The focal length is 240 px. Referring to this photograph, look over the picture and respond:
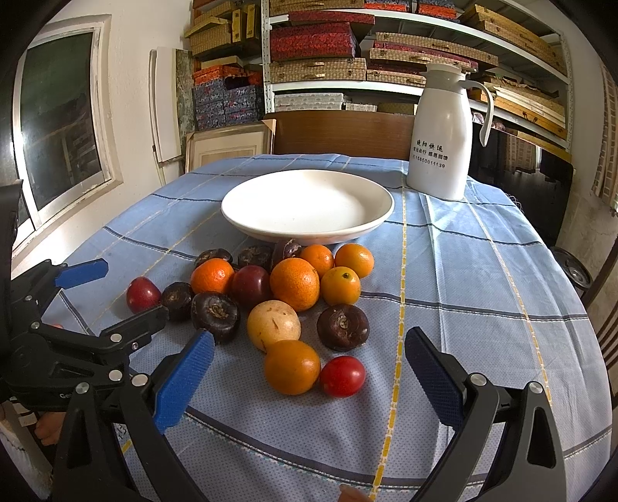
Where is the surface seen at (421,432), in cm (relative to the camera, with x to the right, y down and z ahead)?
(7.4, 11.2, 11.6)

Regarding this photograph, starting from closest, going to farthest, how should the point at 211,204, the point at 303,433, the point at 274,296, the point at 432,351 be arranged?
the point at 432,351
the point at 303,433
the point at 274,296
the point at 211,204

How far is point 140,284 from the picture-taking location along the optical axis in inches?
7.55

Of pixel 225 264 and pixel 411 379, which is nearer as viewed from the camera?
pixel 411 379

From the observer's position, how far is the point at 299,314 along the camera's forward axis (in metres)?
0.210

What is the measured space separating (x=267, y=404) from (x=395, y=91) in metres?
1.352

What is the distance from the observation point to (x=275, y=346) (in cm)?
15.0

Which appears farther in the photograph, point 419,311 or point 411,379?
point 419,311

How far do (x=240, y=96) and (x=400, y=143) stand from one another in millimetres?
1031

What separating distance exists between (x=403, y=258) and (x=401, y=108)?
1.192 metres

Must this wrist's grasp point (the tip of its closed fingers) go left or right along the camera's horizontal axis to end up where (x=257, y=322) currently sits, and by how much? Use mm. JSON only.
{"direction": "left", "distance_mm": 40}

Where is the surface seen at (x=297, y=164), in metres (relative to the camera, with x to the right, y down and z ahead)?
(-0.037, -0.276, 0.628)

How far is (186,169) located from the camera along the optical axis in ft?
4.487

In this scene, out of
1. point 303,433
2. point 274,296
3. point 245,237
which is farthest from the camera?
point 245,237

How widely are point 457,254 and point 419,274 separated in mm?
82

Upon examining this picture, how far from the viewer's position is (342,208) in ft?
1.217

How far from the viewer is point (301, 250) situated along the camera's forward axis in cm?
23.9

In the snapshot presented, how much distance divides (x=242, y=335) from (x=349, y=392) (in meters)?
0.102

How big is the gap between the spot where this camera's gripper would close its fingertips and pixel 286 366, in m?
0.033

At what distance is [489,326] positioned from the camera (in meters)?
0.180

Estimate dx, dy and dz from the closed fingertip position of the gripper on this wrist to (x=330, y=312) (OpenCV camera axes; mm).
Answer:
(15, 3, 58)

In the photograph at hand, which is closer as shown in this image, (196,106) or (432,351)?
(432,351)

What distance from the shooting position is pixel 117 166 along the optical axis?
37.38 inches

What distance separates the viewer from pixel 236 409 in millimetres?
136

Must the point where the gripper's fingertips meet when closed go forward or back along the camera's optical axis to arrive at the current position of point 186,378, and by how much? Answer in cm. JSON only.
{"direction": "back", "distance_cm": 5.2}

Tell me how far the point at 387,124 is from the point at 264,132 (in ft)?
2.211

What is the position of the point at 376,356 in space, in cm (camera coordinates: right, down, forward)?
(5.2, 7.3, 17.2)
